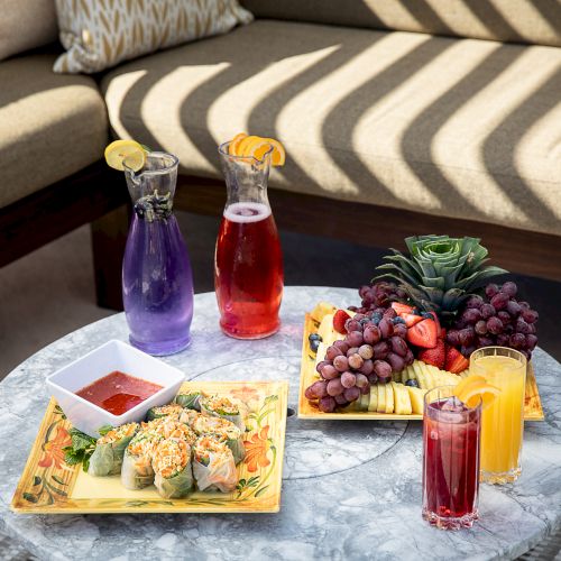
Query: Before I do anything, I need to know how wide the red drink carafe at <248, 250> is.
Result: About 0.08 m
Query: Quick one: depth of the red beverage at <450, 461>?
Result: About 1.78 m
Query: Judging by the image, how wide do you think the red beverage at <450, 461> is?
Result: About 0.06 m
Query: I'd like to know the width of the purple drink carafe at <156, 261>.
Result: About 0.09 m
